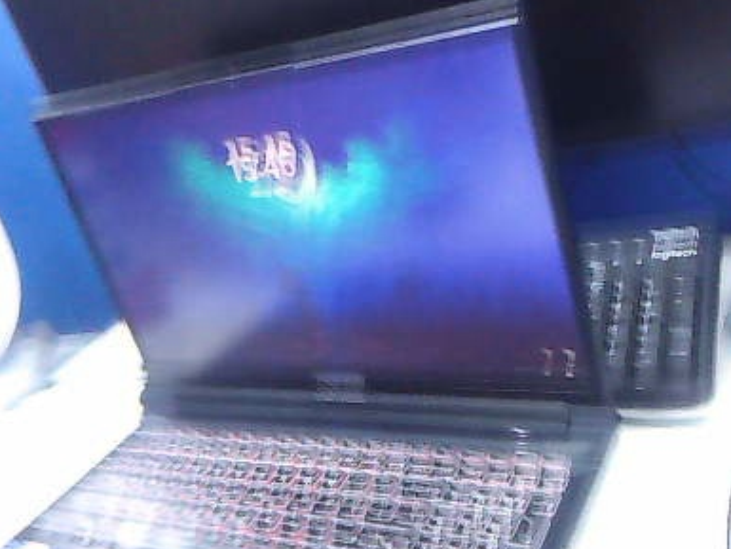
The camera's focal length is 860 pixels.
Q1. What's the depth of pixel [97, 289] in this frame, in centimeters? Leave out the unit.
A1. 106.9

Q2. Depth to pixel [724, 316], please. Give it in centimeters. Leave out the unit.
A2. 56.7

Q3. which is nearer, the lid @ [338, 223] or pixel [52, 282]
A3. lid @ [338, 223]

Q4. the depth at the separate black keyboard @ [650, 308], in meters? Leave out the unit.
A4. 0.536

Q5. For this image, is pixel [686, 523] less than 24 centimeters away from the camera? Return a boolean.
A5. False

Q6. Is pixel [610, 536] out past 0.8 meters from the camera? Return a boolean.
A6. False

